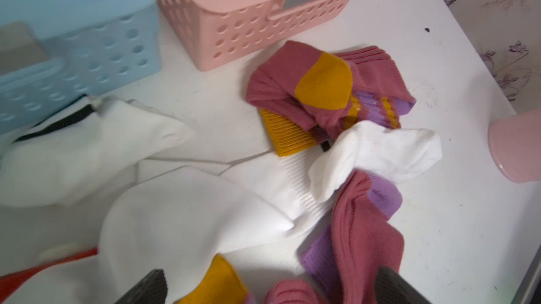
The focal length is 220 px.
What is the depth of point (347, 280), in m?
0.178
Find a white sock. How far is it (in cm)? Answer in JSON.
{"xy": [397, 154], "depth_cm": 21.0}
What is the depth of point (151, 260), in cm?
14.6
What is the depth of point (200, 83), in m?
0.207
